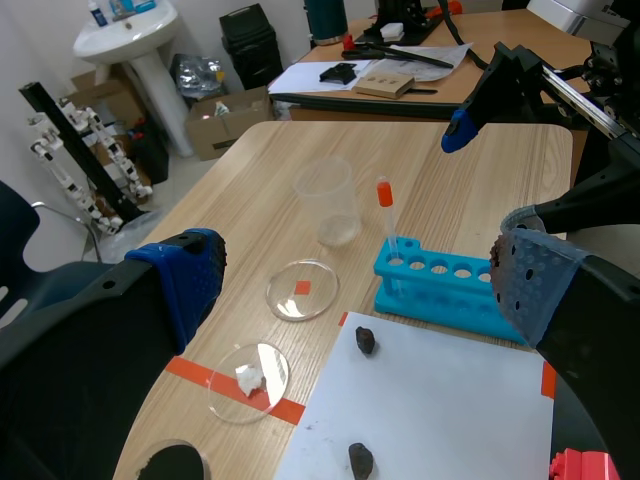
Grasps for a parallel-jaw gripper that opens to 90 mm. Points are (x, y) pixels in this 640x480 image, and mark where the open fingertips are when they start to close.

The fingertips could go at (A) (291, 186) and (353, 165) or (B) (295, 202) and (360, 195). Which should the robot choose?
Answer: B

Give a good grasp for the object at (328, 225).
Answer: [[293, 202], [360, 183]]

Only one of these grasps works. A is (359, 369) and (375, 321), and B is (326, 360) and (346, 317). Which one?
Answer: A

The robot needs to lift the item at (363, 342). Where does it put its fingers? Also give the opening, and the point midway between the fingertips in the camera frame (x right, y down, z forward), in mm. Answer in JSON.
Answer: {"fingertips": [[348, 342], [385, 344]], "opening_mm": 40, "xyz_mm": [45, 101, 411]}

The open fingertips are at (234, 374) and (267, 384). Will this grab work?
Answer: Yes

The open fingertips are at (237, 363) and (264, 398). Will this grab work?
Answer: Yes

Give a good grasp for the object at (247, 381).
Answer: [[232, 395], [268, 364]]

